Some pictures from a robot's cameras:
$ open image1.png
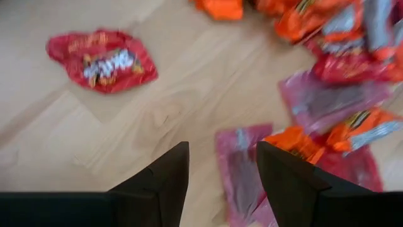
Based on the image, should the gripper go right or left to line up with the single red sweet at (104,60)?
left
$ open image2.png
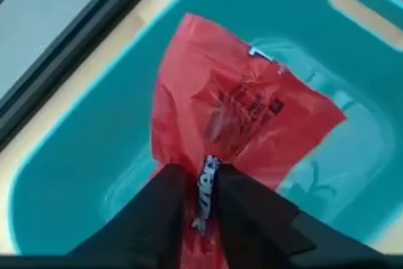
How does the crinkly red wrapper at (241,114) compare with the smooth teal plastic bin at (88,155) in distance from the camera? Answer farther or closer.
closer
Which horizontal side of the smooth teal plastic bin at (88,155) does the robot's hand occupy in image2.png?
right
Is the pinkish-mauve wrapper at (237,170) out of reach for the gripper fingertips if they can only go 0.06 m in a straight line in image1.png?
yes
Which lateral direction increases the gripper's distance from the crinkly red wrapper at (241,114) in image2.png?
left
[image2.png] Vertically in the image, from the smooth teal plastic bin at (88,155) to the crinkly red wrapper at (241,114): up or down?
up
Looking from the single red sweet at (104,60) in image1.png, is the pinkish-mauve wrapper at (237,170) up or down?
down
